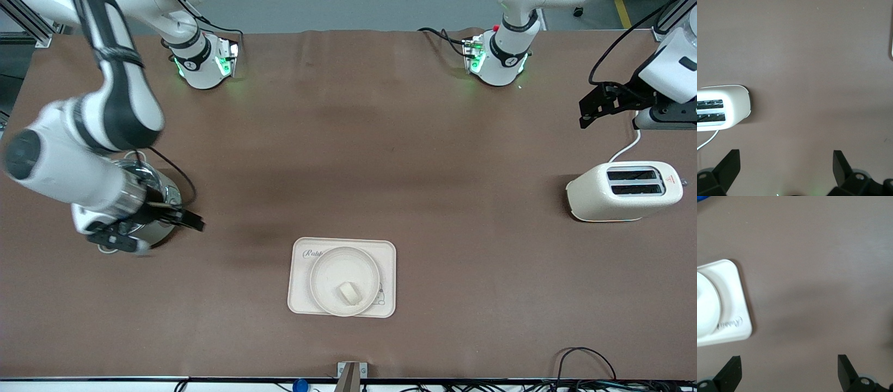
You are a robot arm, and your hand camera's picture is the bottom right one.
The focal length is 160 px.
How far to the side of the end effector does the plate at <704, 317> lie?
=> 0.264 metres to the left
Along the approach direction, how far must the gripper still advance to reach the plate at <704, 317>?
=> 0.307 metres
